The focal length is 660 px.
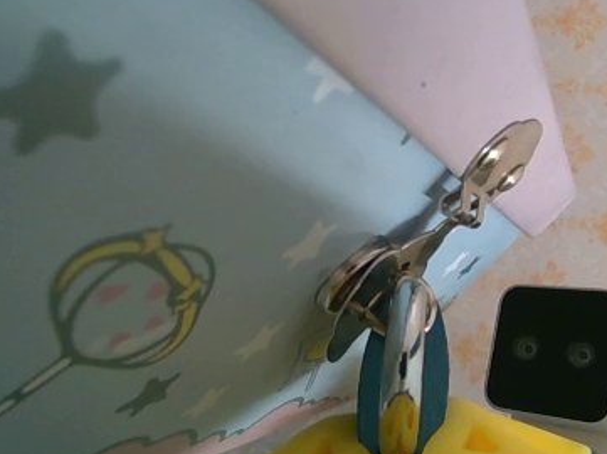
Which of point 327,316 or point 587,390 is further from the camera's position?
point 587,390

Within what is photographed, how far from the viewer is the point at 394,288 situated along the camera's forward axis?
9.7 centimetres

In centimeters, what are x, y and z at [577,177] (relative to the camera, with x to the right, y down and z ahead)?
(27.7, -5.0, 63.9)

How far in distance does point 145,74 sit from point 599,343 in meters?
0.177

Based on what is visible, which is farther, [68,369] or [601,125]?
[601,125]

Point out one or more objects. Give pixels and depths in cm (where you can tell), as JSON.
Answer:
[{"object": "padlock", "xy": [427, 390], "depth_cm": 8.9}, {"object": "small clasp", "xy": [496, 165]}, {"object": "silver ring", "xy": [407, 350]}, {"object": "tin", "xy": [111, 140], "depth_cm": 6.0}]

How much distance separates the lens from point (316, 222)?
0.287 ft

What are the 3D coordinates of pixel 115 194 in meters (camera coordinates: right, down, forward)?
(-0.017, -0.003, 0.064)

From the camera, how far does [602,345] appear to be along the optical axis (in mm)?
192

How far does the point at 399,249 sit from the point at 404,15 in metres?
0.043

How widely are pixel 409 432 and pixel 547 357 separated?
136 millimetres

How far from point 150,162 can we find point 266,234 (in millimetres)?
22

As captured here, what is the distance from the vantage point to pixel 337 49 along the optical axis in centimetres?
6.8

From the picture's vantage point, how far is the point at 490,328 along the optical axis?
2.077 ft

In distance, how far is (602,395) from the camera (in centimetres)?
18.8

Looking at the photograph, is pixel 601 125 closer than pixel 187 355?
No

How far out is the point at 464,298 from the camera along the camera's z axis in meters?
0.647

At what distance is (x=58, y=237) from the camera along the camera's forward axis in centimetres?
6.3
